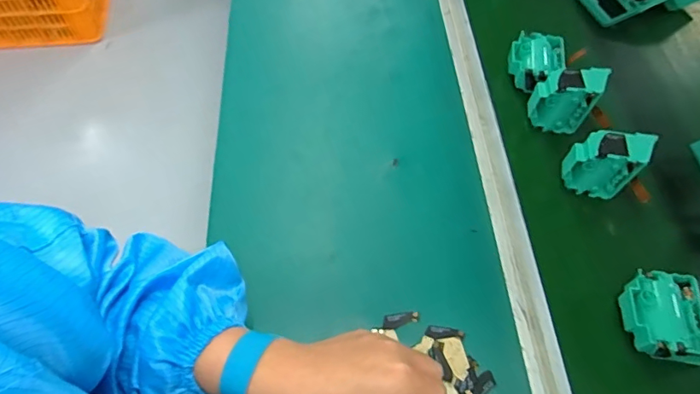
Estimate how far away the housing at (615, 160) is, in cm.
51.5
